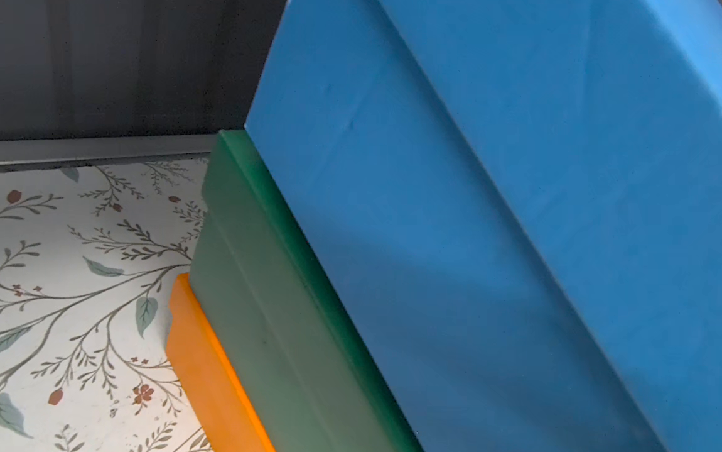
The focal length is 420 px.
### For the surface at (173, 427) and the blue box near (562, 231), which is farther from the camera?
The surface at (173, 427)

